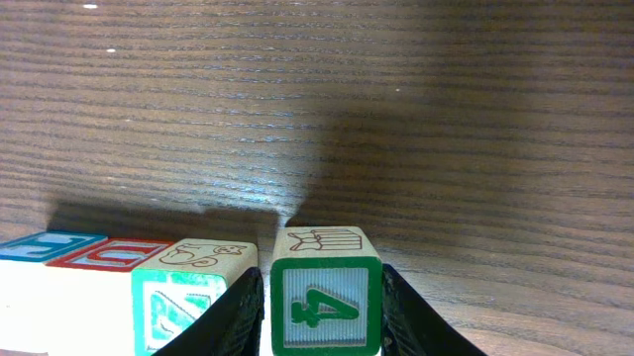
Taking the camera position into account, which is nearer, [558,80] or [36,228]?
[558,80]

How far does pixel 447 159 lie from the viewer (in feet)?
0.358

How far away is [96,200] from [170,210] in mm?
32

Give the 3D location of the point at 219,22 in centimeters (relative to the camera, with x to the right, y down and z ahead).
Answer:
(-3.4, -5.5, 11.4)

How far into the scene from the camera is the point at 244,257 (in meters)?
0.108

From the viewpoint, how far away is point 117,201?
0.411ft

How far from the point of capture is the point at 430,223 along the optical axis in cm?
11.2

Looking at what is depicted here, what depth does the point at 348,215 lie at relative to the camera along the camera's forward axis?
11.5cm

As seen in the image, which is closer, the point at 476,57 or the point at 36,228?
the point at 476,57

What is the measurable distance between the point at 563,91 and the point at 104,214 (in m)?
0.171

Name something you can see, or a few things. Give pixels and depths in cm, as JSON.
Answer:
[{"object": "red-edged block", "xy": [104, 253], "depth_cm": 10.9}, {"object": "blue-edged block", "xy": [45, 243], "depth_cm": 11.5}]

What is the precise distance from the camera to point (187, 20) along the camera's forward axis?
0.115 meters

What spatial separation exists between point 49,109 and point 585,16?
0.192m

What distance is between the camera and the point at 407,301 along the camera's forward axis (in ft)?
0.235

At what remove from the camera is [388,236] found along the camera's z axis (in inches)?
4.49

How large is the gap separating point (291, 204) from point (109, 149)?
0.244 feet

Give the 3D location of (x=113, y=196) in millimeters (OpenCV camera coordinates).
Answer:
(-79, 8, 125)
